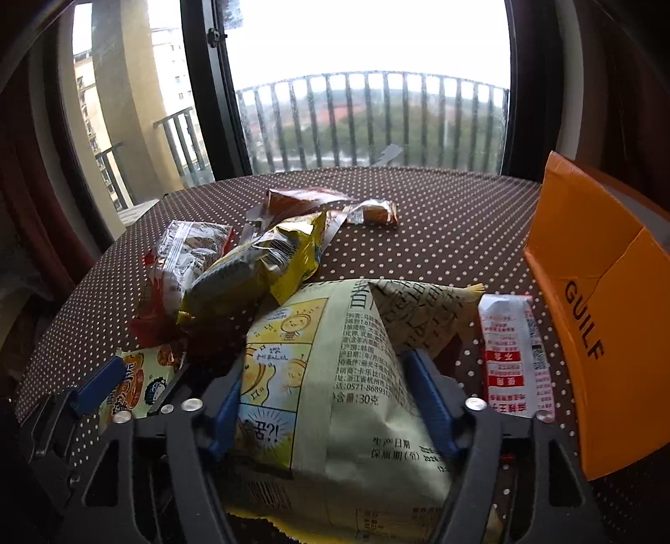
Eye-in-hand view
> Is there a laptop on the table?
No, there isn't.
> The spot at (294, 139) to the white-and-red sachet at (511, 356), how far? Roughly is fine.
26 inches
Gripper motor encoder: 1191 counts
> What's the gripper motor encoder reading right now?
The gripper motor encoder reads 1191 counts.
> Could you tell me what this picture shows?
A robot gripper reaches over a round table with a polka-dot cloth, where snack packets and an orange bag or box sit in front of a window with a railing outside.
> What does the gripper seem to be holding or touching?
Its fingers are on either side of a large pale yellow printed packet, though it's hard to tell whether they are gripping it.
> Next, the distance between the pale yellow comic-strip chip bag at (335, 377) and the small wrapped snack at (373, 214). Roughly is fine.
9 inches
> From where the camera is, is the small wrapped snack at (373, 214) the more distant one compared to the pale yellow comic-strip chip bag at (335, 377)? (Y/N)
Y
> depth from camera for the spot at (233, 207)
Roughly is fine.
15 inches
